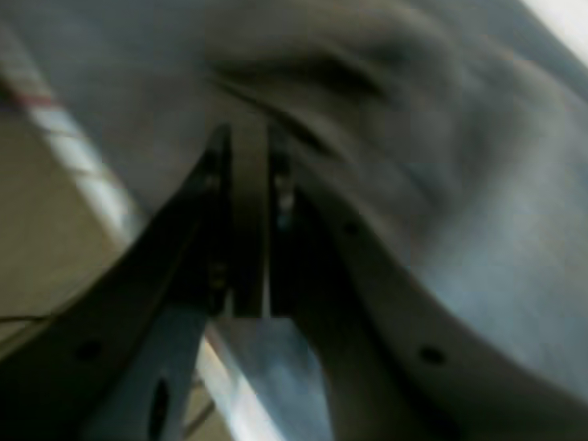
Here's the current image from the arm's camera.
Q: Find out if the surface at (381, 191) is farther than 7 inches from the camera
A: Yep
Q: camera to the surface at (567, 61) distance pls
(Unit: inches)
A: 8.6 inches
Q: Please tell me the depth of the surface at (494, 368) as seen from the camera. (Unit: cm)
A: 5.9 centimetres
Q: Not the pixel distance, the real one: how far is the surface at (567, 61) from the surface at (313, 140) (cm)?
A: 12.6 centimetres
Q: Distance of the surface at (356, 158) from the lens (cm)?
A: 23.0 centimetres
